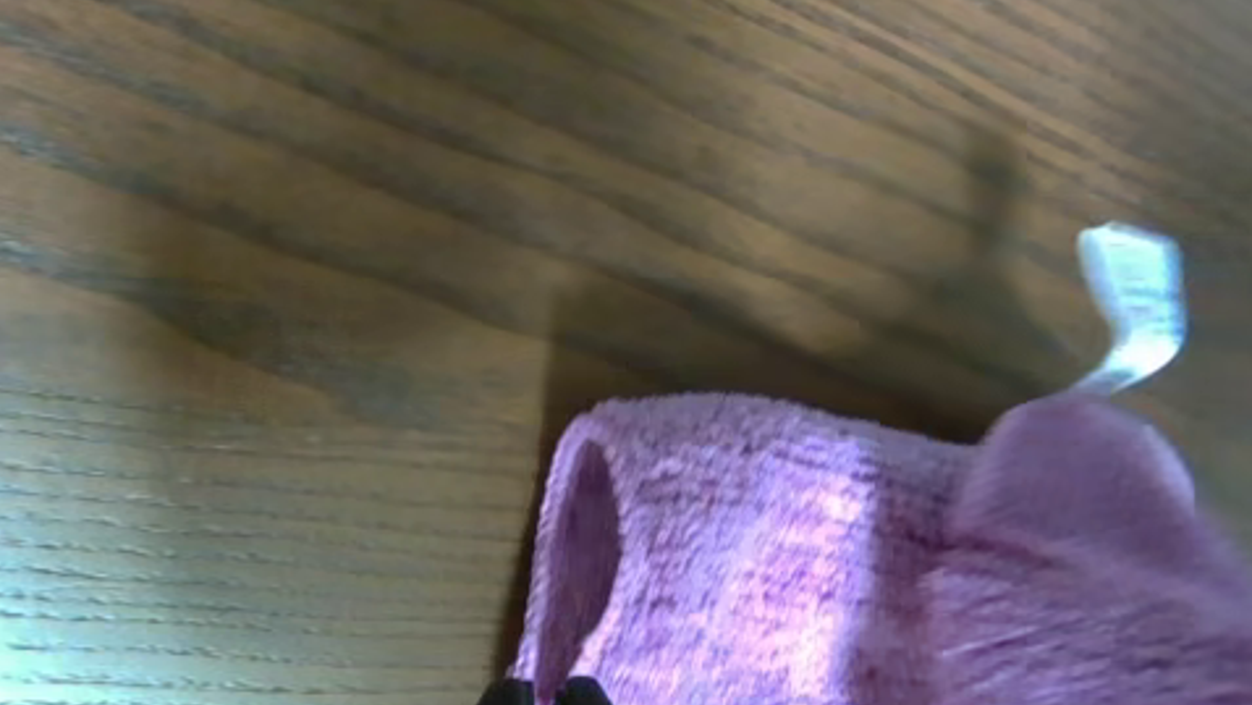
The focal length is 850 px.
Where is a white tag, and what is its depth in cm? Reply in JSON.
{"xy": [1132, 258], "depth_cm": 21.6}
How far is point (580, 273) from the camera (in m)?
0.153
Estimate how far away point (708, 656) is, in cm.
16.4
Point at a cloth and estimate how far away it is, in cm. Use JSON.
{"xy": [939, 651], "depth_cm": 17.3}
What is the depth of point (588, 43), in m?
0.146
